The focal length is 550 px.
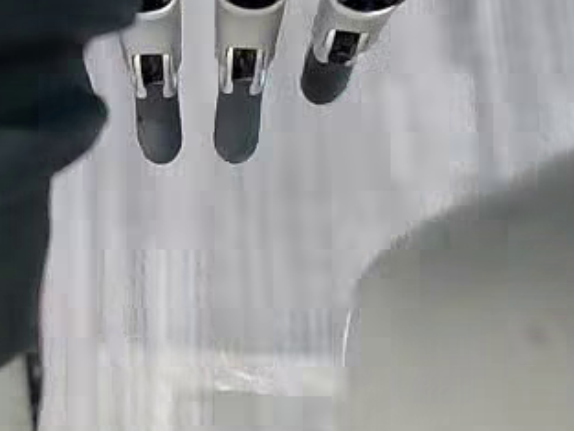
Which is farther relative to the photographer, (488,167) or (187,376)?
(187,376)

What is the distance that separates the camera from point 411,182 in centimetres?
54.6

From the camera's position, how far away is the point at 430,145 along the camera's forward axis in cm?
54.4

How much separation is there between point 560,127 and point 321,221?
22.1cm

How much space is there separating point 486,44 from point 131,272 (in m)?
0.44

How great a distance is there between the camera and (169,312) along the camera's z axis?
62.1cm

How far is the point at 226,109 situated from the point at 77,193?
0.57 metres

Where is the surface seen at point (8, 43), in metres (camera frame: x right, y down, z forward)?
(-0.026, -0.016, 0.048)

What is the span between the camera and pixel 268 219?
58.9cm

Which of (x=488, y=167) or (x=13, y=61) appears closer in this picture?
(x=13, y=61)

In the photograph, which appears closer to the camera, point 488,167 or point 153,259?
point 488,167

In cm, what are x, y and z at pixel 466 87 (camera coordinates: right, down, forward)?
(16.4, -12.0, 53.9)

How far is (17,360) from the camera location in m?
0.06

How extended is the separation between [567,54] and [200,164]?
0.36m

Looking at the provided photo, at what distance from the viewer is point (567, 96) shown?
0.52 meters

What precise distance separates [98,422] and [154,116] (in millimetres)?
592

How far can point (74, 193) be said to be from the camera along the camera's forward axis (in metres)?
0.68

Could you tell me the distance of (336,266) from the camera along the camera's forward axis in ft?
1.84

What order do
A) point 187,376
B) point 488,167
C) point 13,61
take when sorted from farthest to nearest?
point 187,376 > point 488,167 > point 13,61

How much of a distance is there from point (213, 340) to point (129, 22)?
1.845ft

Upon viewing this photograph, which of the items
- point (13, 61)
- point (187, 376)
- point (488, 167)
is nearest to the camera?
point (13, 61)

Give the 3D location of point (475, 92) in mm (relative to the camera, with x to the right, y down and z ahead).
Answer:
(171, -114, 537)

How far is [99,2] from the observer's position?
56 mm
